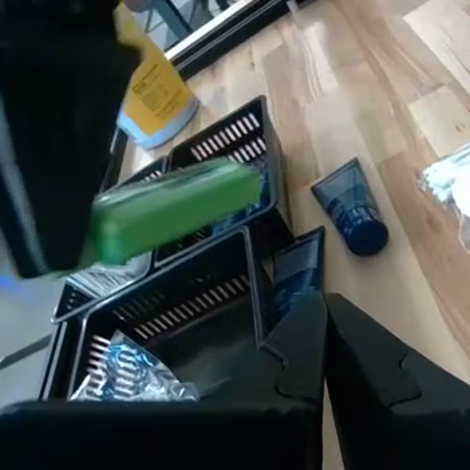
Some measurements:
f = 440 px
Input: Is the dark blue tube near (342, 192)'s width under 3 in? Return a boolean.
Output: true
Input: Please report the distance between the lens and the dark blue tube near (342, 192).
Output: Somewhere near 32.2 cm.
